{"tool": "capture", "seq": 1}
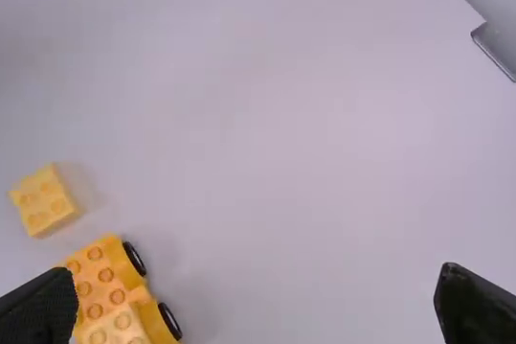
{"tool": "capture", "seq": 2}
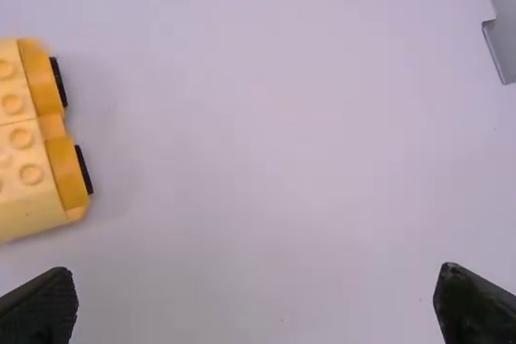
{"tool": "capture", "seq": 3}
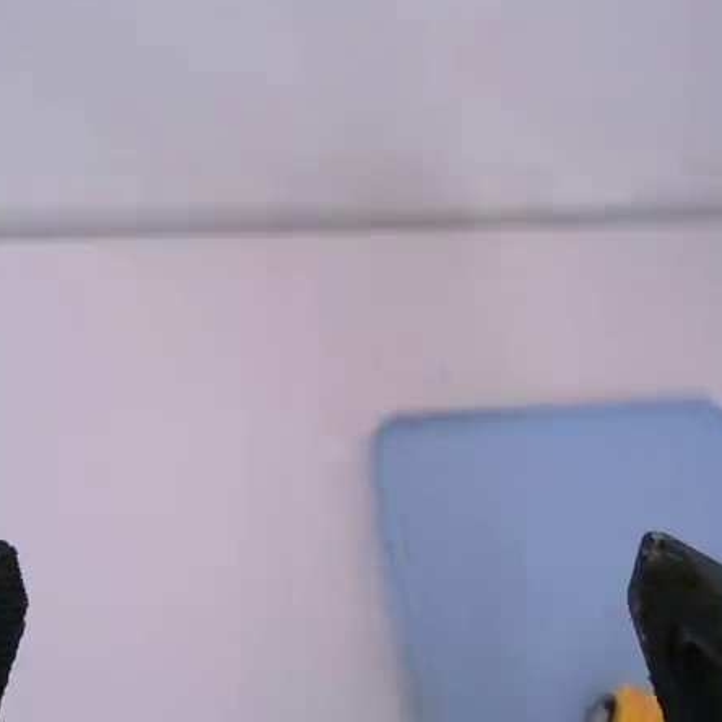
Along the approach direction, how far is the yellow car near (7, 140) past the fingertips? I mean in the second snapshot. 7.3 cm ahead.
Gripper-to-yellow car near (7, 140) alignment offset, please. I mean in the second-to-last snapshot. Needs 10.5 cm to the left and 0.7 cm up to point at the yellow car near (7, 140).
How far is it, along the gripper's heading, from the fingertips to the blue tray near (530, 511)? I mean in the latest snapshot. Approx. 24.2 cm.
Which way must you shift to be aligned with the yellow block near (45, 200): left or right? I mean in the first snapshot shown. Left, that's it.
